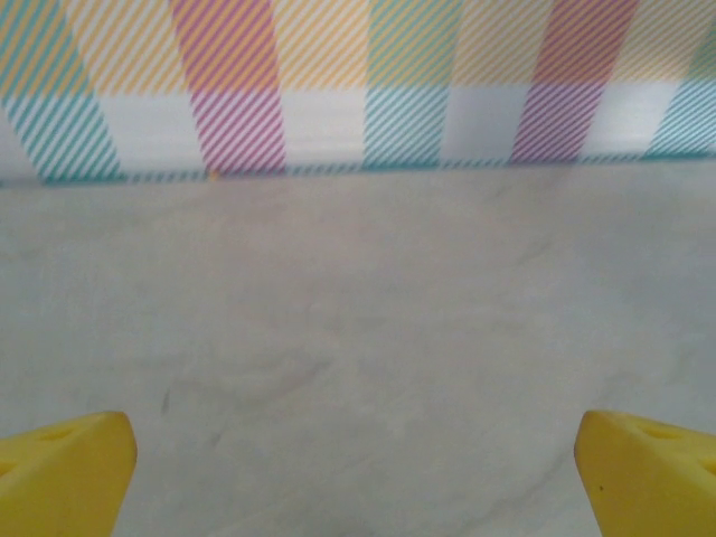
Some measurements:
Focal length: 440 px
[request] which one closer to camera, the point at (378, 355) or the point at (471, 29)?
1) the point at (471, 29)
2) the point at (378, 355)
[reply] 2
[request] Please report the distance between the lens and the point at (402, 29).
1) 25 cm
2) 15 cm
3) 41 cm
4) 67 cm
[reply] 3
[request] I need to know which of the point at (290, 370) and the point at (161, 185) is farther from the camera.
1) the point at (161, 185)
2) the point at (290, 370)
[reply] 1
